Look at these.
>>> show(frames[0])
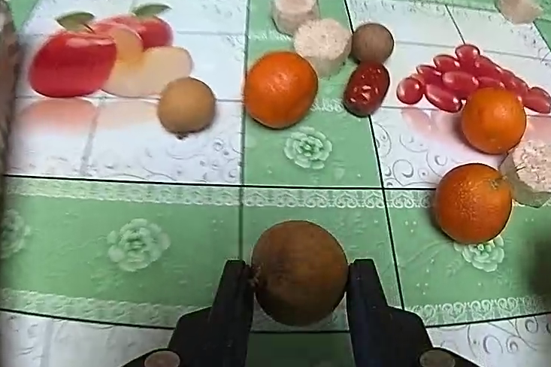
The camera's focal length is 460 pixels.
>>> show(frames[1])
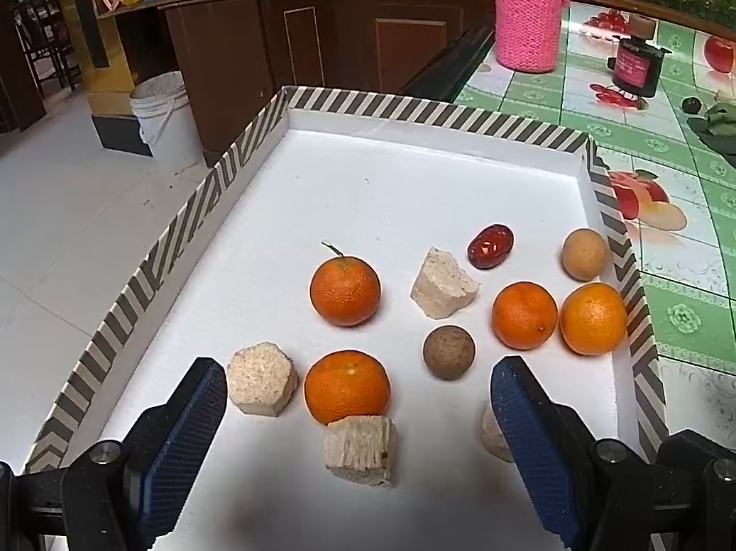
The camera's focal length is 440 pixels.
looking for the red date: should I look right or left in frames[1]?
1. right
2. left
1
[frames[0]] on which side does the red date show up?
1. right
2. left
1
